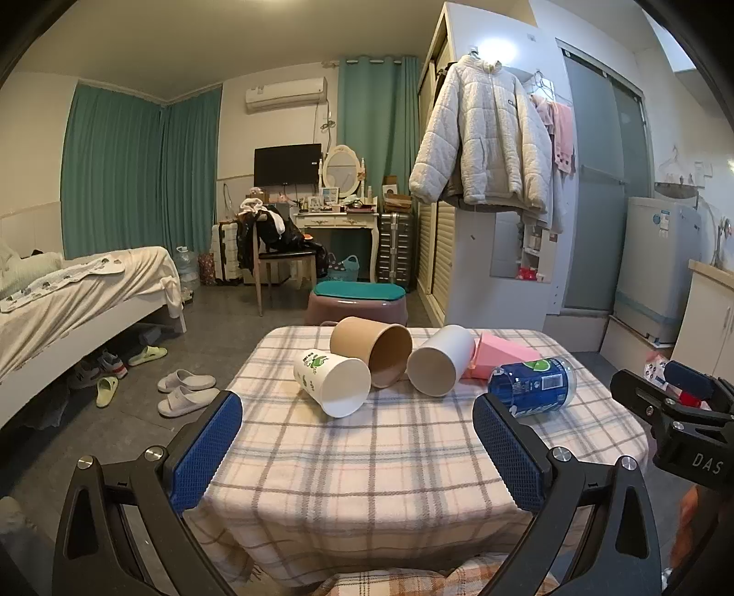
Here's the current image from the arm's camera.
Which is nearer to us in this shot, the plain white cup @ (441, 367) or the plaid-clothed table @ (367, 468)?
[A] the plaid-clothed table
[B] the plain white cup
[A]
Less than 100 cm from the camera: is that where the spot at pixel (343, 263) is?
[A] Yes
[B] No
[B]
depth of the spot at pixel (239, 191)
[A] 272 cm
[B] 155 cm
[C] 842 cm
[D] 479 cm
[A]
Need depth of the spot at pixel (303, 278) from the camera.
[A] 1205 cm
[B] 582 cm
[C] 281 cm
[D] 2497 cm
[C]
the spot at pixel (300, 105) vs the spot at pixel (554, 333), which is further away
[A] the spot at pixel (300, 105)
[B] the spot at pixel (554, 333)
[A]
